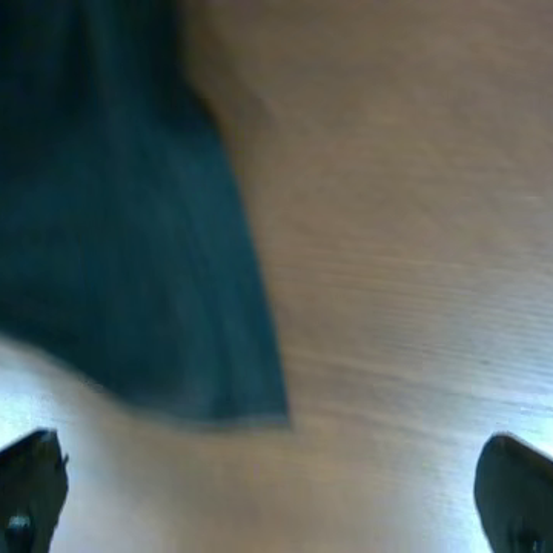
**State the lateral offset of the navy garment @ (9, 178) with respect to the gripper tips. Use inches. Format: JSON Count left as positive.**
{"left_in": 4.4}

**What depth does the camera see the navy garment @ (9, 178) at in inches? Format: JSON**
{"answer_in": 8.3}

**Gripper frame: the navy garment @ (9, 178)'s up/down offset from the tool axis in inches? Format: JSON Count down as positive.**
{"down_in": -0.8}

